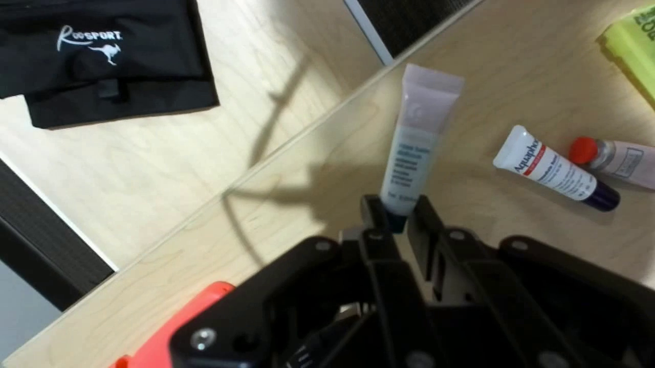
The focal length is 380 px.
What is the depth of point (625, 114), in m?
0.24
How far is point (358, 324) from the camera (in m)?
0.09
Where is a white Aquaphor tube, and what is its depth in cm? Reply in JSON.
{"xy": [555, 171], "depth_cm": 23.4}
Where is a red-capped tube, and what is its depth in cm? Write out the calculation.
Position in the image: (629, 163)
Edges: (610, 176), (617, 140)
Size in the image = √((617 - 610)² + (176 - 140)²) = 37 px
Real size ≈ 2.3 cm
Distance = focal length · real size / size in the image = 380 · 2.3 / 37 = 23.6 cm
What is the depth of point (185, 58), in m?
0.29
